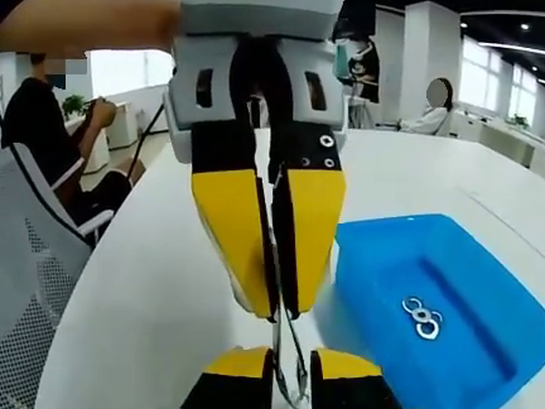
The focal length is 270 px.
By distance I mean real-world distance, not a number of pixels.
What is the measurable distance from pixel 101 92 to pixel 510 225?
5.14 metres

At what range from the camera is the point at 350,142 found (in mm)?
657

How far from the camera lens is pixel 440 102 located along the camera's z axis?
1634 mm

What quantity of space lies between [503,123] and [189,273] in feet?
12.72

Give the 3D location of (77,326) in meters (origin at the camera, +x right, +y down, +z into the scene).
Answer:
(-0.168, 0.096, 0.163)

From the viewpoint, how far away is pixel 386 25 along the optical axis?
11.357 ft

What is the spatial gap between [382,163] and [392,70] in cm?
431.6

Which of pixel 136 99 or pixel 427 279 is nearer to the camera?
pixel 427 279

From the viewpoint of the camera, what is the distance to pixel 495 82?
358.6cm

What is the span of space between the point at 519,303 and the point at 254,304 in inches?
7.65

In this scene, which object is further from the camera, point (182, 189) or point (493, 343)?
point (182, 189)

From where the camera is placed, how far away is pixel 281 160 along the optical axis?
0.312 feet

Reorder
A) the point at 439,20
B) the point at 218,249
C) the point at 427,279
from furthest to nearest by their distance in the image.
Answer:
the point at 439,20 > the point at 427,279 > the point at 218,249

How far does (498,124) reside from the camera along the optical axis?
7.422 ft

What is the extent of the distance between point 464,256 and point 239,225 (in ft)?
0.69

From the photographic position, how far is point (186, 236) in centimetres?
28.3

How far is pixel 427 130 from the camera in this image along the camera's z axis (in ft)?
5.62

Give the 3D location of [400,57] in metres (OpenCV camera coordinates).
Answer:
(2.090, -2.575, 3.674)

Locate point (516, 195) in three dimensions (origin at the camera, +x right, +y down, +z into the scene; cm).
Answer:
(53.4, -3.8, 40.6)

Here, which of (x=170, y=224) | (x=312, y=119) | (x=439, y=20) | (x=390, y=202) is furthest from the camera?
(x=439, y=20)

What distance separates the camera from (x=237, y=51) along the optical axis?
0.11m

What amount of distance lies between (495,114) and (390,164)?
5612 mm

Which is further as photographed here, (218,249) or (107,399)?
(107,399)
